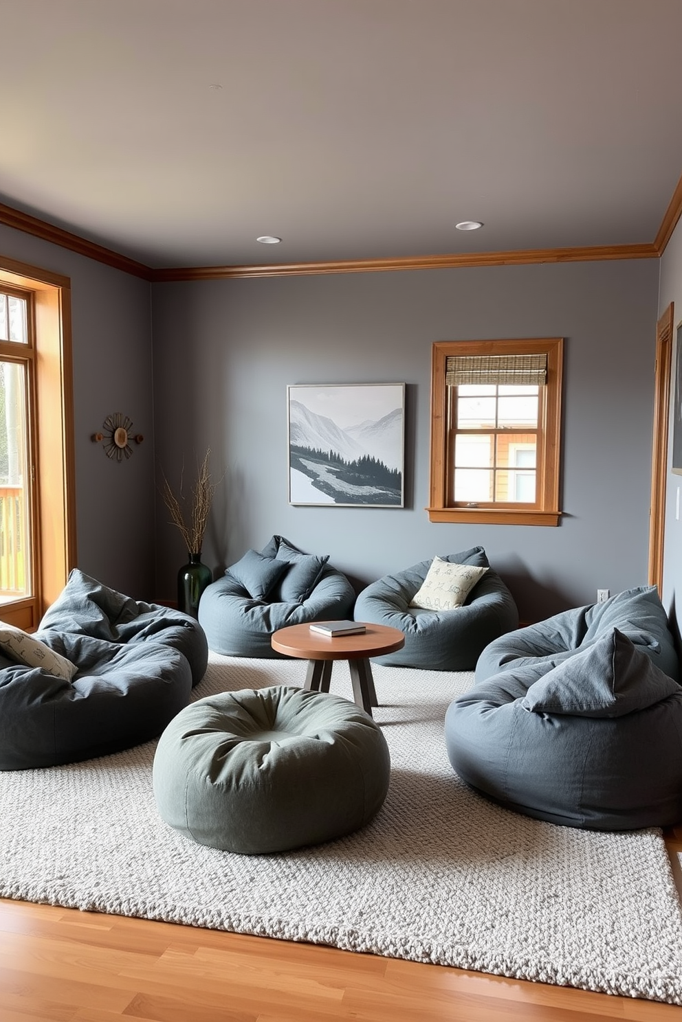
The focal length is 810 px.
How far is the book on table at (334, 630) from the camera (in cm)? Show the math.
Edges: (311, 631), (365, 626)
True size ~ 27.7 cm
Size in the image = sqrt((365 - 311)**2 + (631 - 626)**2) = 54 px
Distance from the camera = focal length * true size / size in the image = 810 * 27.7 / 54 = 415.5 cm
